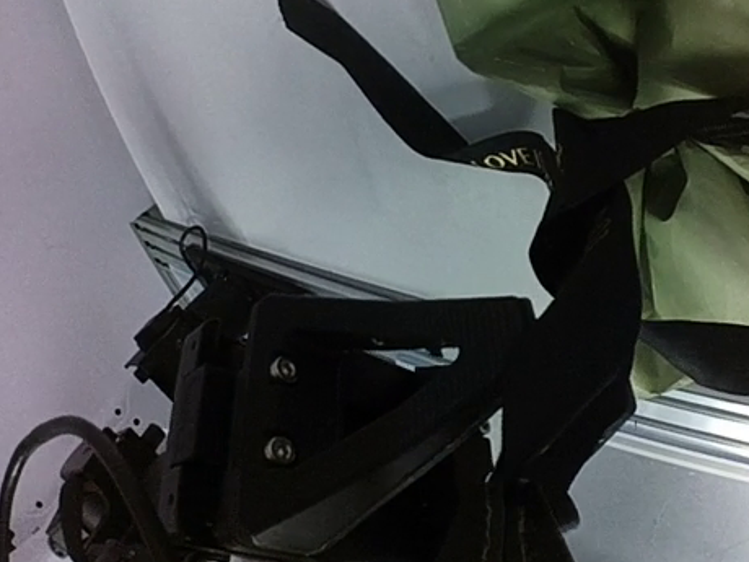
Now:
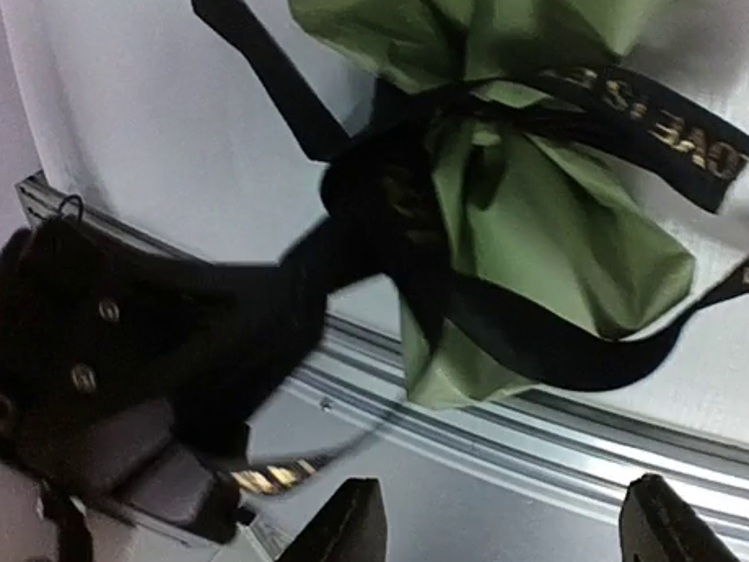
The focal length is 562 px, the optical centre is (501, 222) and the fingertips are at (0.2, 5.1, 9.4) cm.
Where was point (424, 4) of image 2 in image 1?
[586, 25]
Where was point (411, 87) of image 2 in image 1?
[588, 112]
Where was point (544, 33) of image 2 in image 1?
[731, 58]
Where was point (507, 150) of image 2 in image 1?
[685, 163]
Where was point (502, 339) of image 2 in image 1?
[699, 366]
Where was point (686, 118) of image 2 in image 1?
out of view
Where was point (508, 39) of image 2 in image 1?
[690, 63]
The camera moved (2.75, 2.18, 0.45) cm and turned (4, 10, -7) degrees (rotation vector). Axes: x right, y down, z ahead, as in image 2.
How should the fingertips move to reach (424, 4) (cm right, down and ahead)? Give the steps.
Match in image 1: (586, 25)
Lens distortion: too large to triangulate
Estimated depth ~ 16.9 cm
Right of the camera ~ -2.5 cm
Down from the camera ~ -7.0 cm
From the fingertips = (right, down, depth) - fingertips = (-2.5, -7.0, 16.9) - (0.2, 5.1, 9.4) = (-2.7, -12.1, 7.5) cm
Between the fingers? no
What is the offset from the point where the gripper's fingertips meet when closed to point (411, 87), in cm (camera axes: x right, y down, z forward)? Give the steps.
Match in image 1: (588, 112)
Lens distortion: small
Corrected for the turn = (588, 112) rotated by (-4, -10, 7) degrees = (499, 159)
Disparity in x = 499 - 411 = 88 px
Pixels from centre = 499 - 501 = -2 px
Depth = (focal length * move right - pixels from centre * move ahead) / disparity = (562 * 2.75 - (-2) * 0.45) / 88 = (1545.5 - (-0.9)) / 88 = 1546.4 / 88 = 17.6 cm
Right of the camera ~ -2.9 cm
Down from the camera ~ -4.4 cm
From the fingertips = (right, down, depth) - fingertips = (-2.9, -4.4, 17.6) - (0.2, 5.1, 9.4) = (-3.1, -9.5, 8.2) cm
Between the fingers? no
